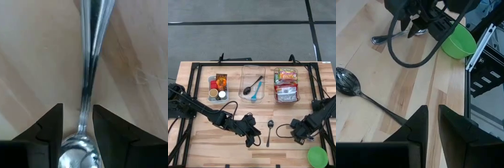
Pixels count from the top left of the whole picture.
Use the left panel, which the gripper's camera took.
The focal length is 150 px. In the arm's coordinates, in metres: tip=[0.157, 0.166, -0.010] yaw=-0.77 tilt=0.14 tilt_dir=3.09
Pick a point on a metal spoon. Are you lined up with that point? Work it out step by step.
Metal spoon: pixel (90, 55)
Spot straight below the gripper: (79, 106)
Offset right in the picture: about 0.006 m
Offset up in the picture: about 0.039 m
Picture right, in the arm's axes = (cos(yaw), sin(yaw)) = (cos(-0.77), sin(-0.77)) = (0.718, -0.696)
Picture up, in the arm's axes = (-sin(yaw), cos(yaw)) = (0.696, 0.718)
Move = offset right * picture right + offset up * picture up = 0.006 * (0.718, -0.696) + 0.039 * (0.696, 0.718) = (0.031, 0.024) m
Target = tip + move = (0.157, 0.166) + (0.031, 0.024) = (0.188, 0.190) m
Length of the move = sqrt(0.031^2 + 0.024^2) = 0.039 m
Lined up (within 0.02 m)? 0.039 >= 0.02, so no
